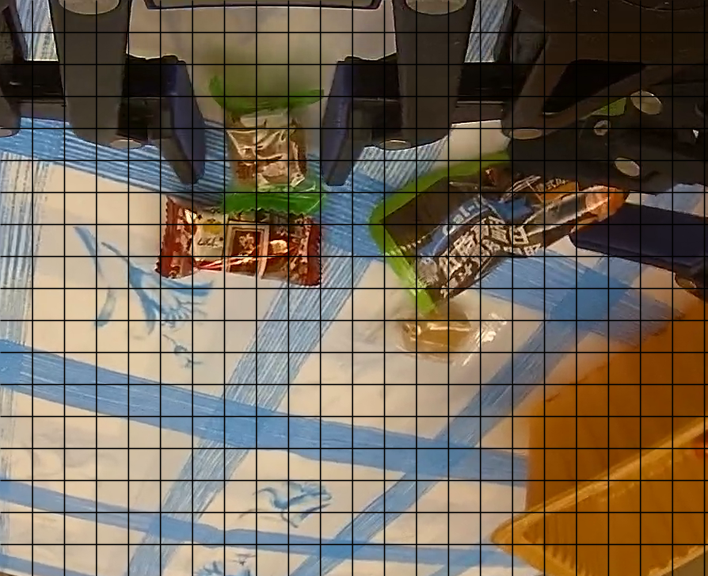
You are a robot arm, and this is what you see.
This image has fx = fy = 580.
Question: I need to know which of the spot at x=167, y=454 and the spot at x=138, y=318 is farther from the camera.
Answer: The spot at x=167, y=454.

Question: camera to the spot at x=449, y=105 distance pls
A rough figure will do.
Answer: About 8 centimeters.

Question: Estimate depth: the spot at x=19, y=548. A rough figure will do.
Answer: About 32 centimeters.

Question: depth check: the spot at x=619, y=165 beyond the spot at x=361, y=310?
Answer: No.

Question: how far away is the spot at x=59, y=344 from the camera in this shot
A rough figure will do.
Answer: About 21 centimeters.

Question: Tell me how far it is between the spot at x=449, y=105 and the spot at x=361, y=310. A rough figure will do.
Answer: About 14 centimeters.

